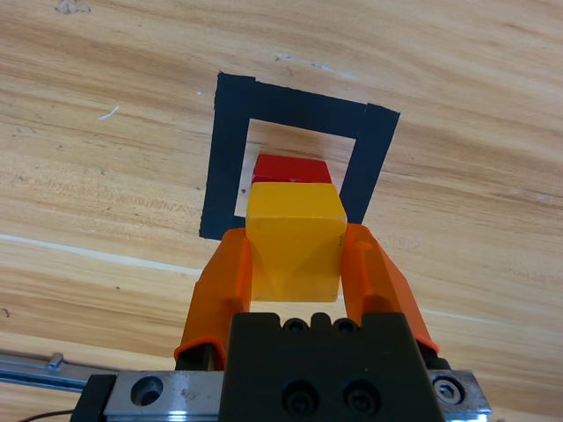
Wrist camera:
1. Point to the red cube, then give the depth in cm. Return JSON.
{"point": [292, 168], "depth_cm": 19}
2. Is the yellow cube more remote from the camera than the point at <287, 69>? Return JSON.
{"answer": false}
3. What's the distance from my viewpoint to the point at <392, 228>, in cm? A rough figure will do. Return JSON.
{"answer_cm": 22}
